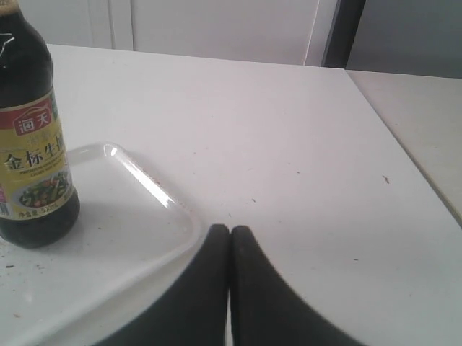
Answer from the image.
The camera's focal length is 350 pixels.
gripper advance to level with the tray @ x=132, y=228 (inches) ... 7
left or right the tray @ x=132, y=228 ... left
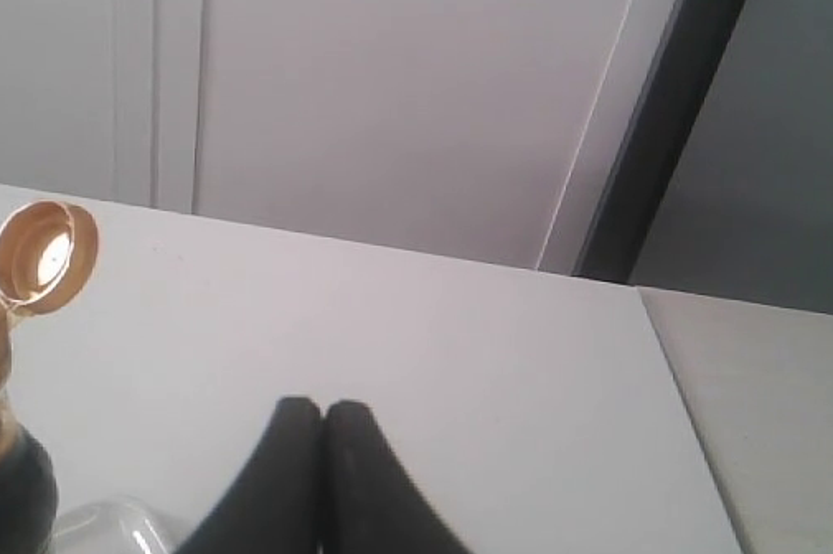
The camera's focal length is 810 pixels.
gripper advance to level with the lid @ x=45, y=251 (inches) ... 6
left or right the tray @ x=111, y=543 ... left
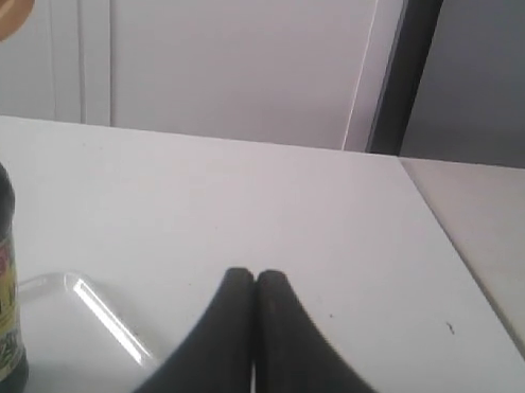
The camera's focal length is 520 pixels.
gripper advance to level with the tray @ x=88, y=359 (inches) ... 8
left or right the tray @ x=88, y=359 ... left
